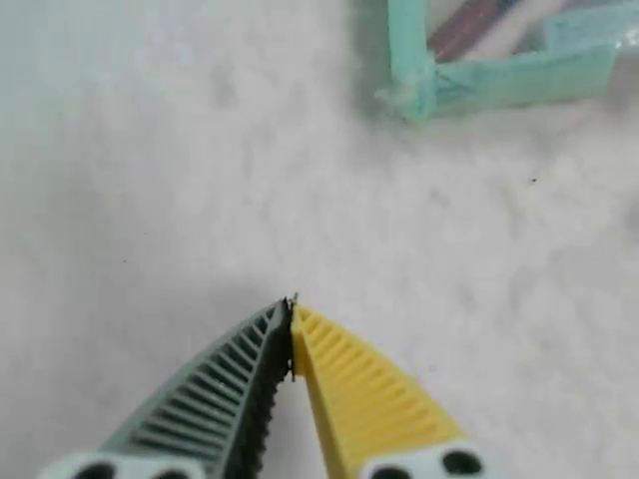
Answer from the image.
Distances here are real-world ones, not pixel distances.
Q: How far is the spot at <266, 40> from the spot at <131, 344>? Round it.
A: 5 inches
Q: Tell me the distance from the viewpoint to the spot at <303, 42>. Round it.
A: 7 inches
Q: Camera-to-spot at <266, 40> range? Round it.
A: 7 inches
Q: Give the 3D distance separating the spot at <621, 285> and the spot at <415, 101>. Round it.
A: 4 inches
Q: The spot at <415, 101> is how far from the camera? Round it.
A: 6 inches
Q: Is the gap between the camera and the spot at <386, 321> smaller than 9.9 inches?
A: Yep
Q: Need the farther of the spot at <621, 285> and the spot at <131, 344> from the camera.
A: The spot at <131, 344>
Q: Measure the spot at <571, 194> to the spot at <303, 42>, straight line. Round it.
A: 4 inches
